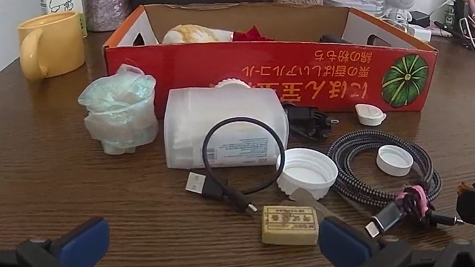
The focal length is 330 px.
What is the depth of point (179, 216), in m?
0.20
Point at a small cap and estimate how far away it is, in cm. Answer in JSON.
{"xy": [395, 159], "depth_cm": 22.4}
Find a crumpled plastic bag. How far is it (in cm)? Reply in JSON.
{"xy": [119, 113], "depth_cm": 22.6}
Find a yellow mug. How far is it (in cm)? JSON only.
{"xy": [51, 45], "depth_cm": 38.6}
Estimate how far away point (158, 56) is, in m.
0.26
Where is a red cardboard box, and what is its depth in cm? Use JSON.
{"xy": [273, 73], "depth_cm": 27.8}
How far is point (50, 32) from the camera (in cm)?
37.8
